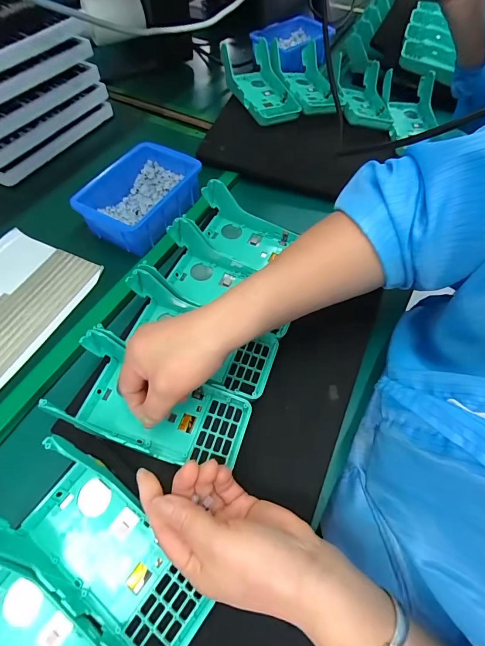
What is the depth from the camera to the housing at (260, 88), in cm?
58.6
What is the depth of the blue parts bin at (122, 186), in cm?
45.0
